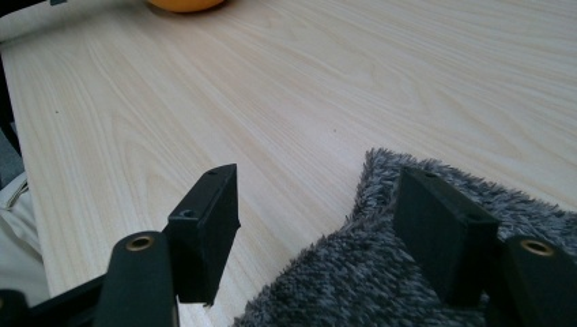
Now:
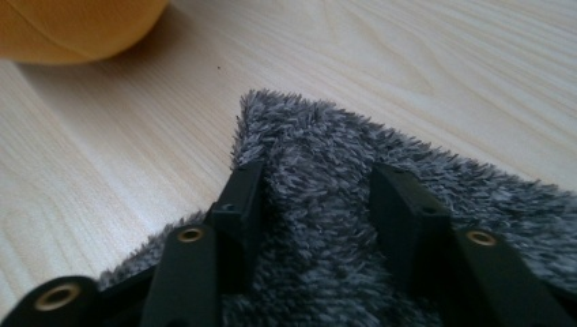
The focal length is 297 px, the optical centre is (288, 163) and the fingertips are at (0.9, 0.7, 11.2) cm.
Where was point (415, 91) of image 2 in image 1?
[505, 156]
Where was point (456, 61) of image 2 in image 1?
[541, 132]
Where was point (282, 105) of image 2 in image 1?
[397, 160]
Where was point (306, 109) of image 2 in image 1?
[417, 164]
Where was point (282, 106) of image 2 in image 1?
[397, 161]
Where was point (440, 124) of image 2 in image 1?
[532, 183]
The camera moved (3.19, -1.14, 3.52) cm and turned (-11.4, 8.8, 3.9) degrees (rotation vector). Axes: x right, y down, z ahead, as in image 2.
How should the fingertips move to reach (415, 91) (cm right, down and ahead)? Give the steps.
Match in image 1: (505, 156)
Lens distortion: small
With the camera's turn undone = (505, 156) rotated by (11.4, -8.8, -3.9) degrees = (444, 87)
Parallax in x = 444 - 415 = 29 px
Pixels from centre = 444 - 288 = 156 px
Depth = (focal length × move right - pixels from centre × move ahead) / parallax = (297 × 3.19 - 156 × 3.52) / 29 = (947.43 - 549.12) / 29 = 398.31 / 29 = 13.7 cm
Right of the camera = (x - centre x) × depth / focal length = (415 - 288) × 13.7 / 297 = 5.9 cm
Down from the camera = (y - centre y) × depth / focal length = (91 - 163) × 13.7 / 297 = -3.3 cm
From the fingertips = (right, down, depth) - fingertips = (5.9, -3.3, 13.7) - (0.9, 0.7, 11.2) = (5.0, -4.0, 2.5) cm
Between the fingers? no
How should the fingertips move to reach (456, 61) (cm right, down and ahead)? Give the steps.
Match in image 1: (541, 132)
Lens distortion: small
With the camera's turn undone = (541, 132) rotated by (11.4, -8.8, -3.9) degrees = (475, 62)
Parallax in x = 475 - 456 = 19 px
Pixels from centre = 475 - 288 = 187 px
Depth = (focal length × move right - pixels from centre × move ahead) / parallax = (297 × 3.19 - 187 × 3.52) / 19 = (947.43 - 658.24) / 19 = 289.19 / 19 = 15.2 cm
Right of the camera = (x - centre x) × depth / focal length = (456 - 288) × 15.2 / 297 = 8.6 cm
Down from the camera = (y - centre y) × depth / focal length = (61 - 163) × 15.2 / 297 = -5.2 cm
From the fingertips = (right, down, depth) - fingertips = (8.6, -5.2, 15.2) - (0.9, 0.7, 11.2) = (7.7, -5.9, 4.0) cm
Between the fingers? no
